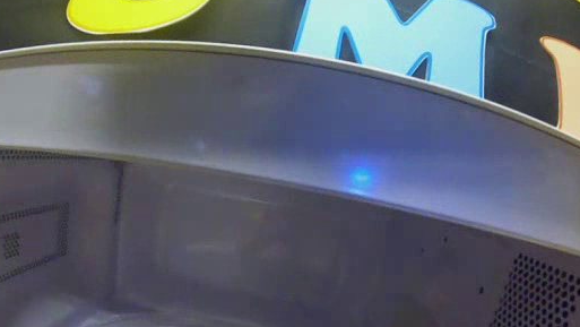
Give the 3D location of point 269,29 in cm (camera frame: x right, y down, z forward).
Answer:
(-2.6, -23.1, 51.8)

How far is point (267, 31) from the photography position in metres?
0.518

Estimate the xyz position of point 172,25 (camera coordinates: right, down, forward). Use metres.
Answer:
(-0.170, -0.256, 0.520)

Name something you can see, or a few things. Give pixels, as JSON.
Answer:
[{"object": "open microwave", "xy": [259, 125]}]

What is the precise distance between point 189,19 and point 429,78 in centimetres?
36.3

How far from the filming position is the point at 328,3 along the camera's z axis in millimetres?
524

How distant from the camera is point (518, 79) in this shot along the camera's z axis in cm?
52.4

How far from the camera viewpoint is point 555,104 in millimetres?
522

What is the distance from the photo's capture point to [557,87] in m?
0.525

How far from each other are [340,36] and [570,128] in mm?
418

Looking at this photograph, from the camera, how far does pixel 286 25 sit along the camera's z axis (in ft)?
1.702

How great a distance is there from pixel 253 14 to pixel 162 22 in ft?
0.455

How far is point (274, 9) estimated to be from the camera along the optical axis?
1.715 feet

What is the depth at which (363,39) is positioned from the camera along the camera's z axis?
0.519 metres
